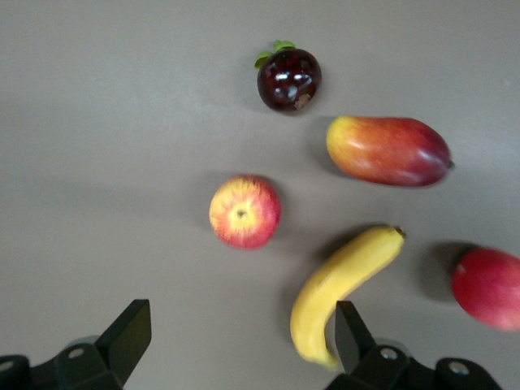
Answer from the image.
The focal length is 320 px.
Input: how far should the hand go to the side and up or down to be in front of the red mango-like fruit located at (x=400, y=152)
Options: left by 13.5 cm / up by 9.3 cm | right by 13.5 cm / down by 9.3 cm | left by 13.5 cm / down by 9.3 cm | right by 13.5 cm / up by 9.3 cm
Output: right by 13.5 cm / up by 9.3 cm
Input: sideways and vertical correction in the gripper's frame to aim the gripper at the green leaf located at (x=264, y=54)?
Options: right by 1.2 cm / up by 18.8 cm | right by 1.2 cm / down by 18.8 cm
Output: right by 1.2 cm / up by 18.8 cm
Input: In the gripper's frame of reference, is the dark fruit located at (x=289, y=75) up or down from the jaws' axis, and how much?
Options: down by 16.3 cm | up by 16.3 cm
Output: up by 16.3 cm
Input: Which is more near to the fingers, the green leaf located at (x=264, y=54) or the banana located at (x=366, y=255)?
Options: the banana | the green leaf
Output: the banana
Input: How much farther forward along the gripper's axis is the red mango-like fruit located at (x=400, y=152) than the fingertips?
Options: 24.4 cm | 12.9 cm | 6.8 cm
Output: 12.9 cm
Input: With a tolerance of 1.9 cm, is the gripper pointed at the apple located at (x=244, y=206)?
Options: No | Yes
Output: No
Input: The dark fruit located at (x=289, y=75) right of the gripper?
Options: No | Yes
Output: Yes
